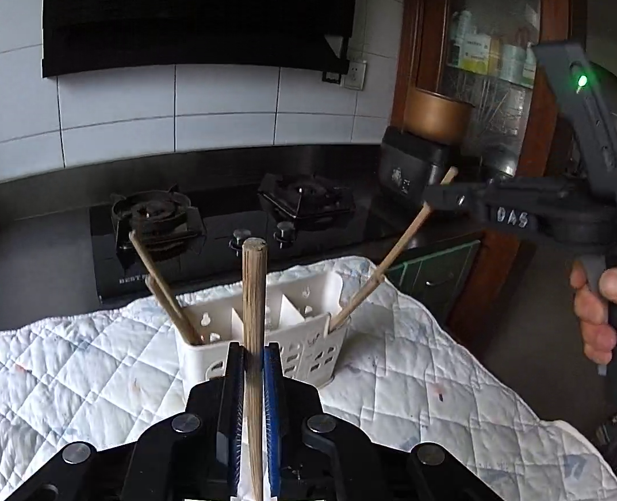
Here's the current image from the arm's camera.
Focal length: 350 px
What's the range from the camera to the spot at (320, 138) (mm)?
around 1225 mm
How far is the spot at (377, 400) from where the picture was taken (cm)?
around 43.5 cm
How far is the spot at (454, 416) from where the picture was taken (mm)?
around 420 mm
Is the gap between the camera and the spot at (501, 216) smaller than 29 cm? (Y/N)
Y
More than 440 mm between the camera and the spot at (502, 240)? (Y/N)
Y
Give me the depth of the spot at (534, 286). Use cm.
around 133.4 cm
